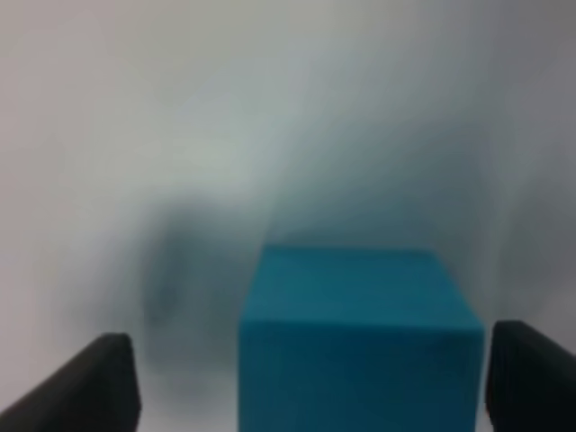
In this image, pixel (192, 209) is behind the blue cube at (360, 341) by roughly 2.1 centimetres.
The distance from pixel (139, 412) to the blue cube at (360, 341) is 5.3 centimetres.
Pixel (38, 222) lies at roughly 12.0 centimetres from the camera.
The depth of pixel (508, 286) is 12.5 centimetres.
